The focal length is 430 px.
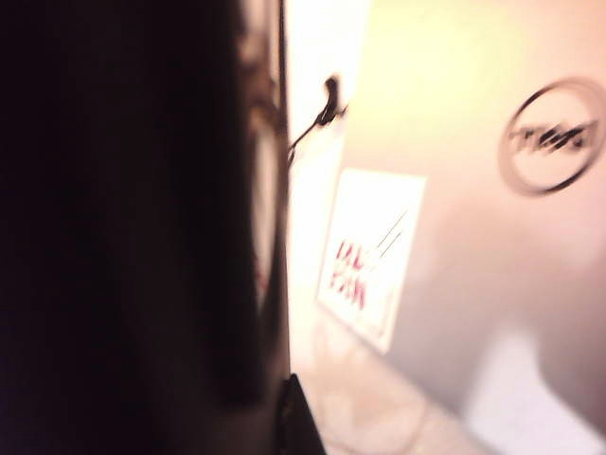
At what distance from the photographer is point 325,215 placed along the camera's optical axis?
0.363m

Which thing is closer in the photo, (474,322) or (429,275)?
(474,322)

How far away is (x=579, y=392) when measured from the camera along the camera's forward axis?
134mm

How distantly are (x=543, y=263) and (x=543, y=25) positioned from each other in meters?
0.089

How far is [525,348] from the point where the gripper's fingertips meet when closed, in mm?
104

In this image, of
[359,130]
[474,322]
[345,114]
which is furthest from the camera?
[345,114]

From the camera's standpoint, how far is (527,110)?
164mm

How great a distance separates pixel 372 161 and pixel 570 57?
0.413ft

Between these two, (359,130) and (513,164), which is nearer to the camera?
(513,164)

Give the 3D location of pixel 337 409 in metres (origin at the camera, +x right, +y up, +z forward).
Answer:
(0.021, -0.131, 0.307)

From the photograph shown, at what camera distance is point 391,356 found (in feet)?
0.735

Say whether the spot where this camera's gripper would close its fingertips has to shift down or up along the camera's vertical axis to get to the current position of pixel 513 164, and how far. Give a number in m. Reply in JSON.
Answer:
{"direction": "up", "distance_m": 0.061}

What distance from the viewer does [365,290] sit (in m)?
0.253

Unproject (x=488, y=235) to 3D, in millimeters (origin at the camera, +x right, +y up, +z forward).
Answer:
(73, -4, 174)

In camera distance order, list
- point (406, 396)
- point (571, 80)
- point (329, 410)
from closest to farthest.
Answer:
point (571, 80) → point (406, 396) → point (329, 410)

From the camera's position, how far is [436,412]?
220 millimetres

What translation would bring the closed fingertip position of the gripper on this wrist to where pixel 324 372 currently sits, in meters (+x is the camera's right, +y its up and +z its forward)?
(0.021, -0.075, 0.236)

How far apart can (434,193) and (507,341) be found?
76 mm

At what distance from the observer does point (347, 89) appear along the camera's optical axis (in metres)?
0.351

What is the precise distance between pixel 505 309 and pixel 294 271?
264 mm

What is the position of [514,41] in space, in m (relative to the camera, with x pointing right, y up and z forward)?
(0.083, 0.074, 0.174)

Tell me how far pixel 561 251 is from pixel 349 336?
18.2 centimetres

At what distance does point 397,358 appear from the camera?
0.721ft

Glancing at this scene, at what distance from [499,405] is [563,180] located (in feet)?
0.277

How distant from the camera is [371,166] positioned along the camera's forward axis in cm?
26.4
